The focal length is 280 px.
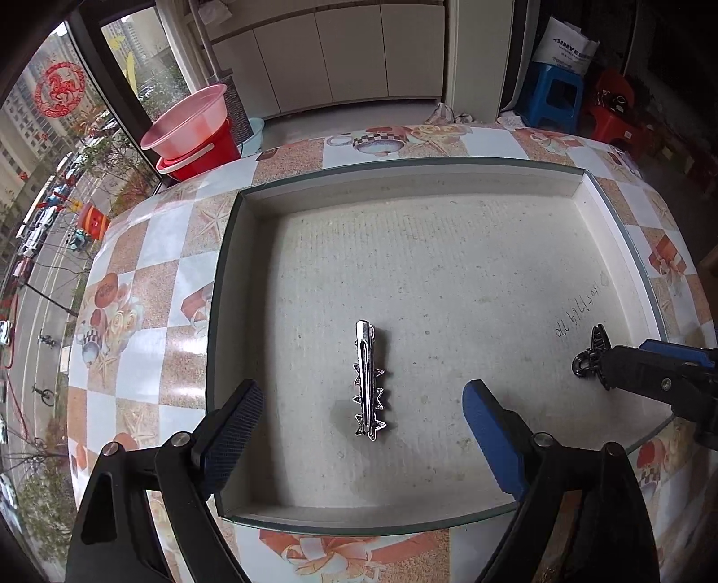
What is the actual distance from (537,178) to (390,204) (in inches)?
4.93

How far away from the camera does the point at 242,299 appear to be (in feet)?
0.55

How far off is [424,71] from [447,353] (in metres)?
1.47

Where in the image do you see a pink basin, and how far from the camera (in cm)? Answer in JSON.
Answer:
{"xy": [193, 130], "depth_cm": 66.2}

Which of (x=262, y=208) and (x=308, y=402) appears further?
(x=262, y=208)

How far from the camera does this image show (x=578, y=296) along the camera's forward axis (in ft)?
0.50

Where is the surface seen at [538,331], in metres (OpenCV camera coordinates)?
(0.109, 0.015, 0.146)

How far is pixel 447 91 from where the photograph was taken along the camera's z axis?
1.04 metres

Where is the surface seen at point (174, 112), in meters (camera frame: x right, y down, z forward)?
(-0.793, -0.820, 0.746)

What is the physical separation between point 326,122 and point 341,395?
57.90 inches

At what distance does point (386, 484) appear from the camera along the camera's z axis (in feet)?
0.41

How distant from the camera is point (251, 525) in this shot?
95 mm

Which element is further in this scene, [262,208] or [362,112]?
[362,112]

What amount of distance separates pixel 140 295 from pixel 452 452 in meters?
0.28

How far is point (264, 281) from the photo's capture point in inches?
7.14

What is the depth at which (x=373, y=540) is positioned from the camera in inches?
4.53

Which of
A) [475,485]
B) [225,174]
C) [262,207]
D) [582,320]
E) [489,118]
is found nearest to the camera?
[475,485]

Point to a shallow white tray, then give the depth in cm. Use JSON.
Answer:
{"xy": [234, 250], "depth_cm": 16.7}

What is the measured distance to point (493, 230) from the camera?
17.8 centimetres
